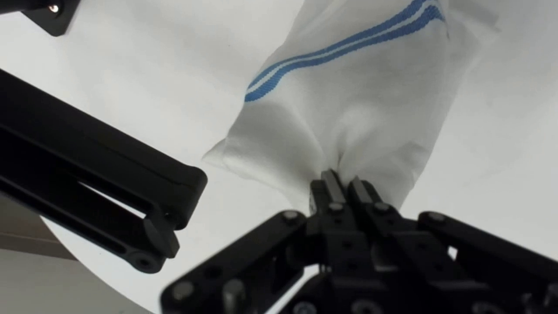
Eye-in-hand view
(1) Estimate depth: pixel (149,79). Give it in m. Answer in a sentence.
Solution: In camera coordinates, pixel (149,79) has a depth of 0.409 m.
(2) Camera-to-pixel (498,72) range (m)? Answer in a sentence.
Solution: Measured from the camera, pixel (498,72) is 0.321 m away.
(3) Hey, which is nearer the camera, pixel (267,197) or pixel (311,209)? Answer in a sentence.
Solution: Of pixel (267,197) and pixel (311,209), the one in front from the camera's view is pixel (311,209).
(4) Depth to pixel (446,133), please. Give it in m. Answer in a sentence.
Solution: The scene depth at pixel (446,133) is 0.362 m.
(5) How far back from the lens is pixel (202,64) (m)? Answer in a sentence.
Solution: Pixel (202,64) appears at a camera distance of 0.384 m.
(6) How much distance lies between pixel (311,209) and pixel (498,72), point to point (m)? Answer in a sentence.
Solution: The direct distance between pixel (311,209) and pixel (498,72) works out to 0.285 m.
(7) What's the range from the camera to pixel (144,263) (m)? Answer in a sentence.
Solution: The range from the camera to pixel (144,263) is 0.215 m.
